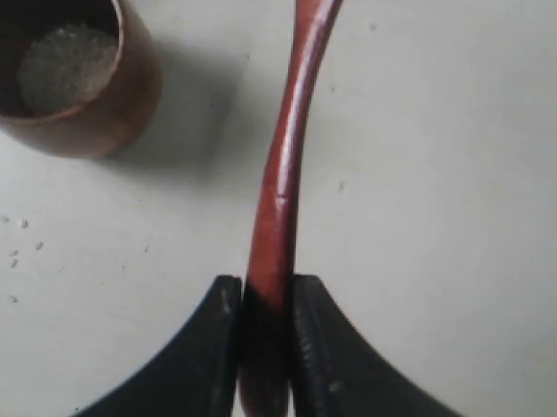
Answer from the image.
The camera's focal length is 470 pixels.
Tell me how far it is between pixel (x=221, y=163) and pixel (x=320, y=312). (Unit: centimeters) 16.4 centimetres
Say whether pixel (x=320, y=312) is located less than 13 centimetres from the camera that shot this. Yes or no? yes
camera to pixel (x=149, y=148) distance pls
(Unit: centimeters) 24.5 centimetres
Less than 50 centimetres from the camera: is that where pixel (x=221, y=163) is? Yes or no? yes
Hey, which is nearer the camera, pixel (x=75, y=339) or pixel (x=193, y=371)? pixel (x=193, y=371)
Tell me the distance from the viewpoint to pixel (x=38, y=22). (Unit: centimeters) 20.5 centimetres
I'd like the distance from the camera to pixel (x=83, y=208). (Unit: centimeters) 24.1 centimetres
